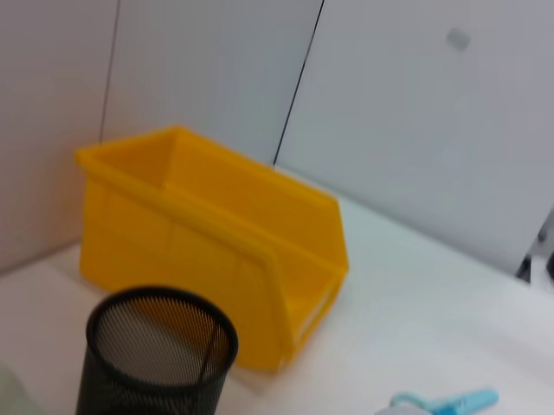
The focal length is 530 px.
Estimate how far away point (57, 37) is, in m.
0.414
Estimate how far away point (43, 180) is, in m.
0.464
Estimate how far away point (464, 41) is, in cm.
71.7
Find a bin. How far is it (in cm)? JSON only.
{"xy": [187, 215], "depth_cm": 39.8}
